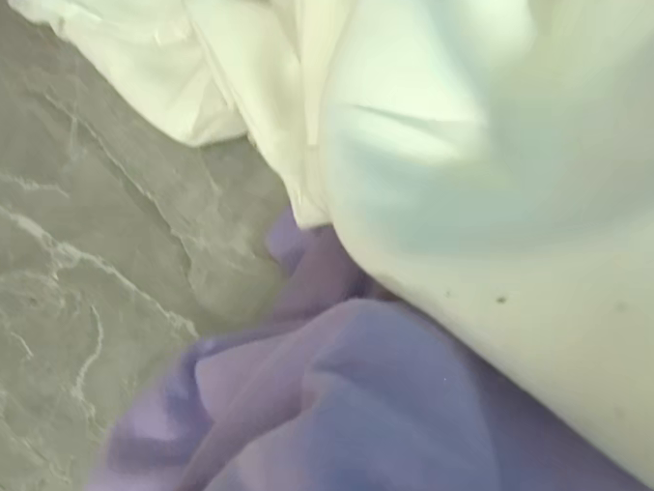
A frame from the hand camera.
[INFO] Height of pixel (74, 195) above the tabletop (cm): 0
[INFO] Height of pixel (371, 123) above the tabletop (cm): 12
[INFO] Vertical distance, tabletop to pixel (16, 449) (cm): 0
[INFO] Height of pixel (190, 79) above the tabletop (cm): 2
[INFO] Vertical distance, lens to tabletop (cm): 26
